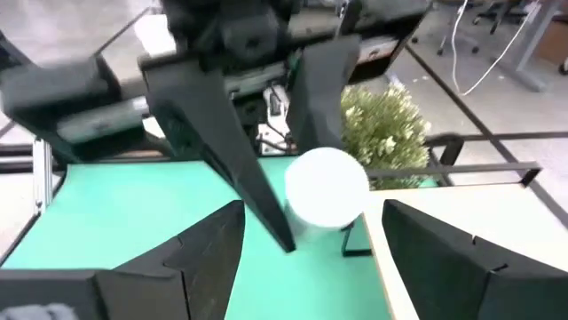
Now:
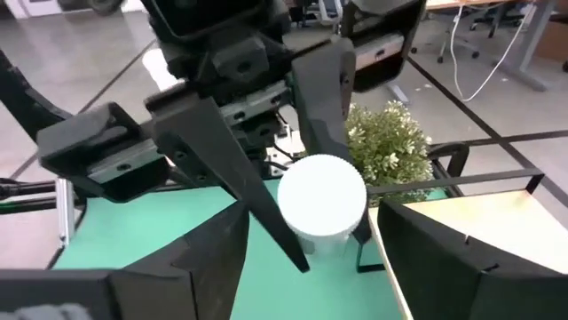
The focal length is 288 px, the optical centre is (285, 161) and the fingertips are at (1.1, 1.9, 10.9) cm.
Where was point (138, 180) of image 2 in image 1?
[115, 142]
